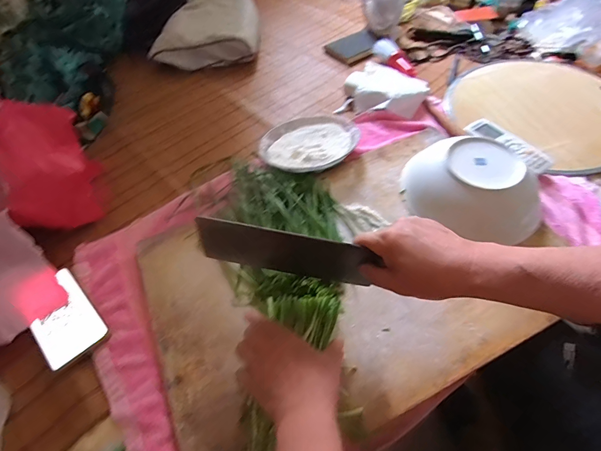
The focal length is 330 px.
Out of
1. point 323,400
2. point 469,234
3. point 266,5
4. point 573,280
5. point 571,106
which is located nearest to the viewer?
point 573,280

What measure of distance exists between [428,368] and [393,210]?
9.22 inches

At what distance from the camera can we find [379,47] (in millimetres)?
819

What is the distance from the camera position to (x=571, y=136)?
0.618 meters

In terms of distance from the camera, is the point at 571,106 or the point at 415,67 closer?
the point at 571,106

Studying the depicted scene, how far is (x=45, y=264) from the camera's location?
1.652 ft

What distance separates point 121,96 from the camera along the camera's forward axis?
30.99 inches

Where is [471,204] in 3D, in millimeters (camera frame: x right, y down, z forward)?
(236, -29, 462)

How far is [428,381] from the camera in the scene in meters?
0.392

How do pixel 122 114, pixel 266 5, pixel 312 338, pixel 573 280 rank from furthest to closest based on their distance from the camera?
pixel 266 5, pixel 122 114, pixel 312 338, pixel 573 280

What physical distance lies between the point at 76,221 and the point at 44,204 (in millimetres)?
50

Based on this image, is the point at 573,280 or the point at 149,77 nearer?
the point at 573,280

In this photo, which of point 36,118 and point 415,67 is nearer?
point 36,118

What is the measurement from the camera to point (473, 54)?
2.617 feet

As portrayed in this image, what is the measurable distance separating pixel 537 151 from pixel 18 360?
2.752 feet

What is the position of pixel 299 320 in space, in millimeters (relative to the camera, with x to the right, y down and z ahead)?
(-1, 112, 395)

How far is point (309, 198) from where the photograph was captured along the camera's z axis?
0.520 m

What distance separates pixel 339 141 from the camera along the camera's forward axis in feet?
1.987

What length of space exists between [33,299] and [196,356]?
10.27 inches

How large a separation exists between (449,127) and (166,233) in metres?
0.555

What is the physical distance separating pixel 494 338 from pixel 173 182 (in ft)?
1.863

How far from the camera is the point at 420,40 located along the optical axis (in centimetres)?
85.9

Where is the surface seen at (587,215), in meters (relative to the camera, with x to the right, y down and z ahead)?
(0.455, -0.015, 0.531)
